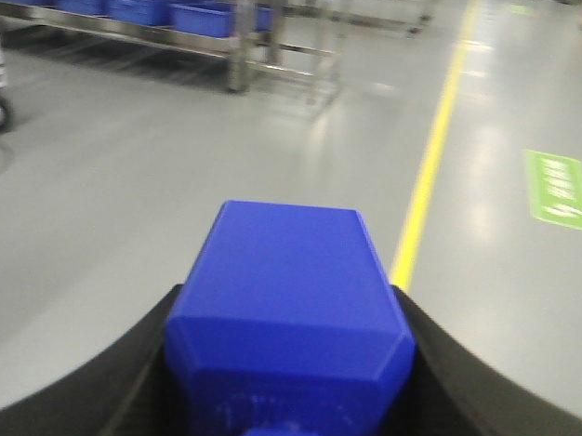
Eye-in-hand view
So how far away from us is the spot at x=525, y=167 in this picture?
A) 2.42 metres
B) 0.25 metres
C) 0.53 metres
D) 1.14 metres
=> A
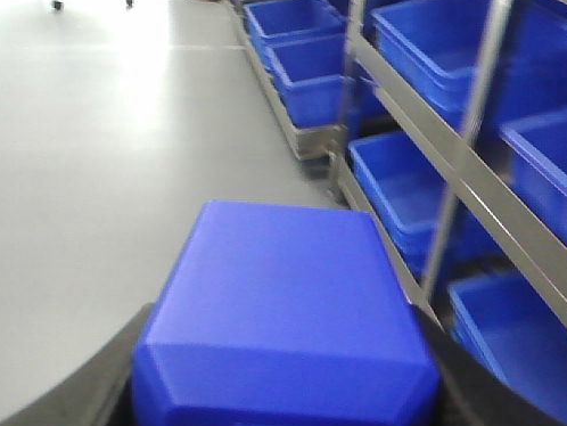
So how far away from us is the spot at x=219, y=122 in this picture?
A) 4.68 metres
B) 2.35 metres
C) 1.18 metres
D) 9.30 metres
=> B
